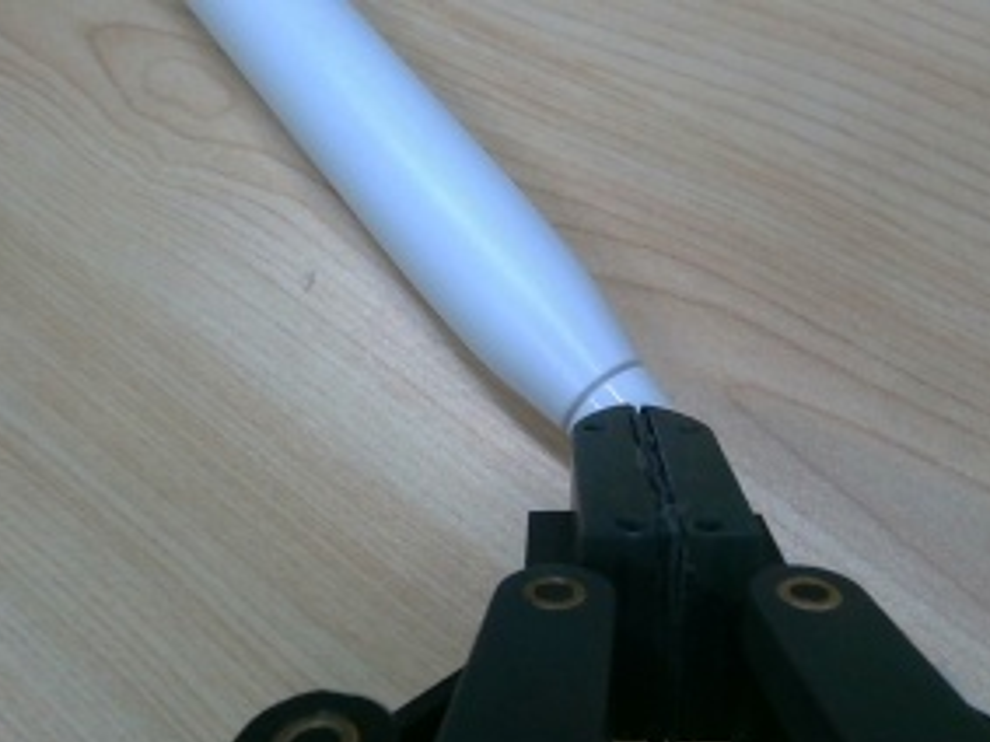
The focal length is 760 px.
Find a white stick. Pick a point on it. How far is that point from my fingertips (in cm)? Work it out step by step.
Where the fingertips would meet: pixel (632, 463), depth ≈ 11.2 cm
White stick: pixel (428, 173), depth ≈ 13.2 cm
Forward = object depth - fingertip depth = 13.2 - 11.2 = 2.0 cm
Right of the fingertips ≈ -3.4 cm
Down from the fingertips ≈ -4.9 cm
Total distance = √(forward² + right² + down²) = √(2.0² + (-3.4)² + (-4.9)²) = 6.3 cm
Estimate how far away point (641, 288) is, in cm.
13.9
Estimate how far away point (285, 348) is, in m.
0.141
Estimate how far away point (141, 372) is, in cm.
14.2
